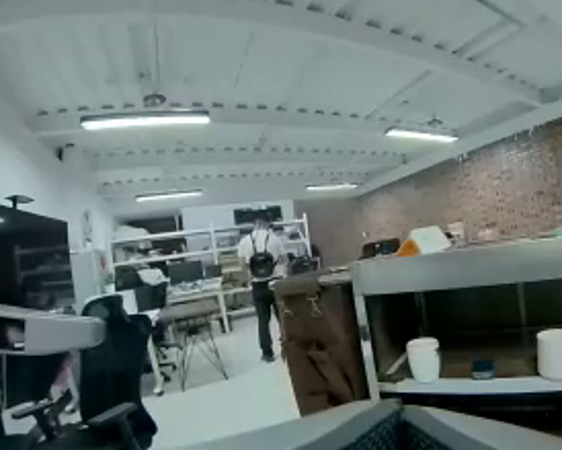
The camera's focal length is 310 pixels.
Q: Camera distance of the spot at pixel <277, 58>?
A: 279.0 cm
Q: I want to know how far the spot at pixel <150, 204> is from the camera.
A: 554.2 cm
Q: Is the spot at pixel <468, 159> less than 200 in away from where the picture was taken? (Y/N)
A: Y
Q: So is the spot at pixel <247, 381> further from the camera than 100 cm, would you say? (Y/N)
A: Y
